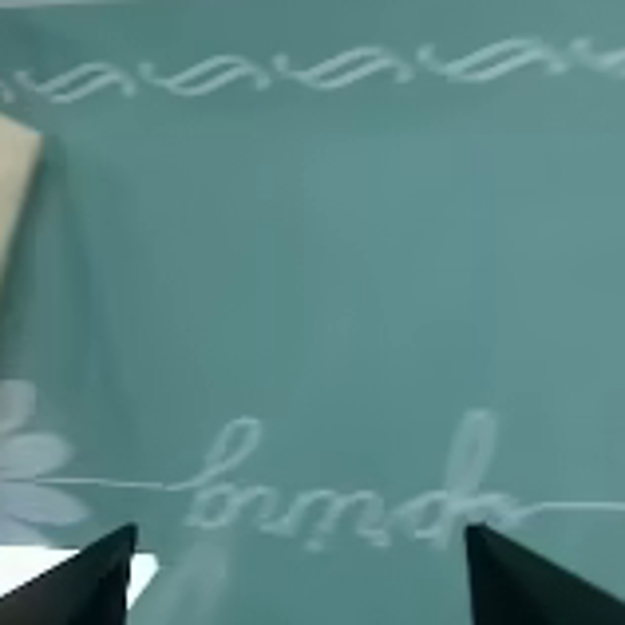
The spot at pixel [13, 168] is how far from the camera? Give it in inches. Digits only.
9.9
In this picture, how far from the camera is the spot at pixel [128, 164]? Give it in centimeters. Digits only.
24.8
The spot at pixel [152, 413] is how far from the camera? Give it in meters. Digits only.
0.269
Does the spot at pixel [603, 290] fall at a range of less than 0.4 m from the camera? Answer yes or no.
yes
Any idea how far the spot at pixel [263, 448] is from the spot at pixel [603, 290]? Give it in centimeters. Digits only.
10.4
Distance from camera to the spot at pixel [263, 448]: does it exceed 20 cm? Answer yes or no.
yes
